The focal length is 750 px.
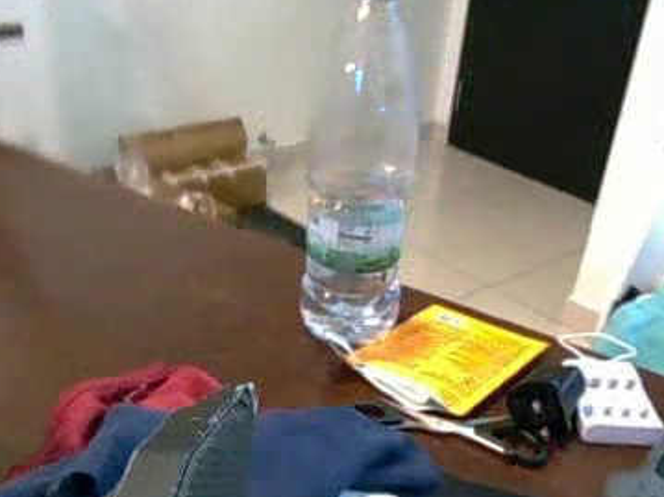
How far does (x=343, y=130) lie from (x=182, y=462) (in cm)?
40.8

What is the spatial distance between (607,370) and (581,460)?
93mm

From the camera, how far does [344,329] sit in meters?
0.534

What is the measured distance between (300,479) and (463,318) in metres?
0.293

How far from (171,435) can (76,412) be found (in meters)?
0.336

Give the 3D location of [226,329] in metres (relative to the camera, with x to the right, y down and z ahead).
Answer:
(-0.077, 0.061, 0.563)

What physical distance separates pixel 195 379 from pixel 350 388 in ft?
0.370

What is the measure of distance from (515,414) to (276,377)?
0.160 meters

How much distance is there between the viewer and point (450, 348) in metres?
0.533

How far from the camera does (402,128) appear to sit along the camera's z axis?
48.2cm

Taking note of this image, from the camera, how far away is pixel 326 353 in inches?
20.98

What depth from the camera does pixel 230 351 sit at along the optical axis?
0.536 metres

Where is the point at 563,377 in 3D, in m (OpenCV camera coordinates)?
(0.146, 0.082, 0.458)

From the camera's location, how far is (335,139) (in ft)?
1.588

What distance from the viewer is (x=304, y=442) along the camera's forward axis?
13.15 inches

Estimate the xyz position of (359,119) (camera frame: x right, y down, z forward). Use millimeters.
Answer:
(18, -80, 474)

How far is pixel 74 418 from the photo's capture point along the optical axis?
1.306ft

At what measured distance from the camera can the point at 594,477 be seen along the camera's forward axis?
414mm
